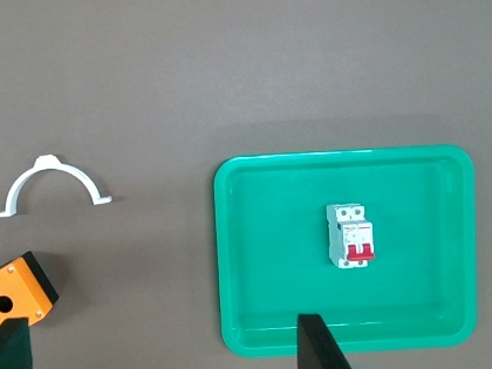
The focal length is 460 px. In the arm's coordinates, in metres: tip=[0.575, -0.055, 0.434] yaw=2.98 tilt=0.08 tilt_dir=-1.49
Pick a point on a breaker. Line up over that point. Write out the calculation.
Breaker: at (352, 234)
Spot straight below the gripper: (188, 190)
Error right in the image ≈ 0.195 m
Error up in the image ≈ -0.049 m
Image right, in the arm's axes = (cos(yaw), sin(yaw)) = (cos(2.98), sin(2.98)) = (-0.987, 0.161)
Image up, in the arm's axes = (-sin(yaw), cos(yaw)) = (-0.161, -0.987)
Move = error right × image right + error up × image up = 0.195 × (-0.987, 0.161) + (-0.049) × (-0.161, -0.987) = (-0.185, 0.080) m
Goal = tip + move = (0.575, -0.055) + (-0.185, 0.080) = (0.390, 0.025) m
Length of the move = √((-0.185)² + 0.080²) = 0.202 m
Lined up before the move (within 0.02 m)? 0.202 ≥ 0.02, so no
